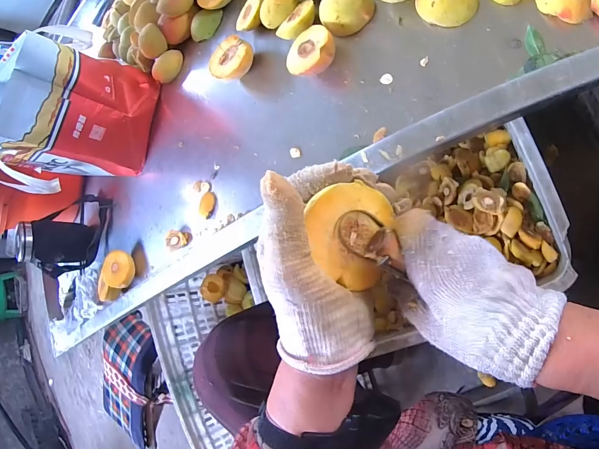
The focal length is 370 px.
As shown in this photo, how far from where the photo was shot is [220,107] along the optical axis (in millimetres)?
493

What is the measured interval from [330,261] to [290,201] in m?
0.050

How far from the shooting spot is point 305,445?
0.236 meters

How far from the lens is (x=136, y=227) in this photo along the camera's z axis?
60.0 centimetres

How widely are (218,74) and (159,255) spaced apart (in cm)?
27.8

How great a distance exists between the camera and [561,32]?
25.4cm

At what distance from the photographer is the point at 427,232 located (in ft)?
0.688

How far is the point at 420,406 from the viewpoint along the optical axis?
361mm

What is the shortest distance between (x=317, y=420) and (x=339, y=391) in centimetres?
2.6

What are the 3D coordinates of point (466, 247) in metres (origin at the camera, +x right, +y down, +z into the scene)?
(0.096, 0.013, 0.201)

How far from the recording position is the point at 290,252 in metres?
0.203

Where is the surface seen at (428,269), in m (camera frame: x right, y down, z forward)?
(0.073, 0.026, 0.202)

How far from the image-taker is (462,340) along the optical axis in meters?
0.193

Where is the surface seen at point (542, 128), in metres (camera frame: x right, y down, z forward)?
(0.442, -0.190, 0.574)

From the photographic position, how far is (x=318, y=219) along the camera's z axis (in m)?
0.221
